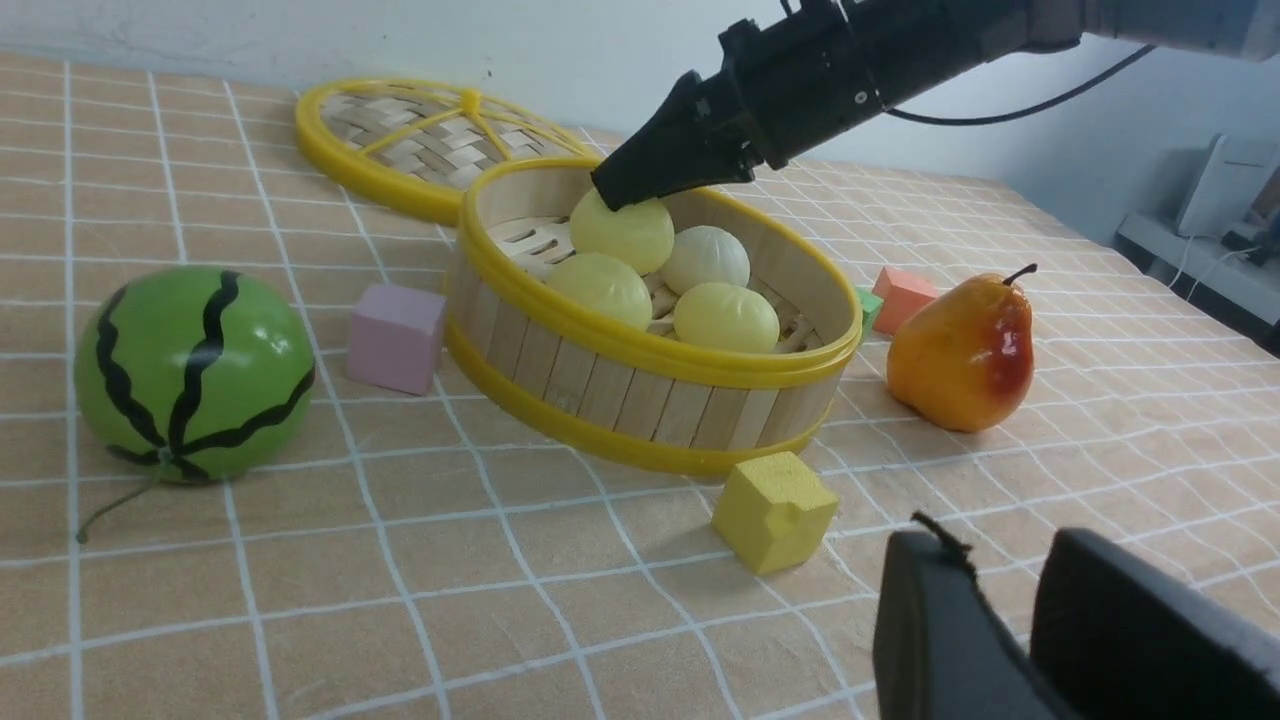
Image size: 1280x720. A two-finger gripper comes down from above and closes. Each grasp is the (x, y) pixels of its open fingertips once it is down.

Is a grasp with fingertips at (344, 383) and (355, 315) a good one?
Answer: Yes

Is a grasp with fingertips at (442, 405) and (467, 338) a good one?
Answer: No

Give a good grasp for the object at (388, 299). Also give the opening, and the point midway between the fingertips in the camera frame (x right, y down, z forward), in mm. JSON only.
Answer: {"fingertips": [[326, 353], [447, 386]], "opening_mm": 55, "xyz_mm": [-116, -1, 409]}

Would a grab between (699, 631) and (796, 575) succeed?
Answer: No

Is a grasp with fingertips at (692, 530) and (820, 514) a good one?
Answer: Yes

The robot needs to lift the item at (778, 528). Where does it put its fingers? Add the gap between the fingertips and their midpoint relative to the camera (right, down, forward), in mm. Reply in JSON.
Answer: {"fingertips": [[720, 485], [810, 578]], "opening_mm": 60, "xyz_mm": [52, 69, 394]}

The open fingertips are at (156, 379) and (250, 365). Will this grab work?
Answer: No

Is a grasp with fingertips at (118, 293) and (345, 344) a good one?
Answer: No

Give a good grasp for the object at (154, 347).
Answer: [[72, 404], [314, 340]]

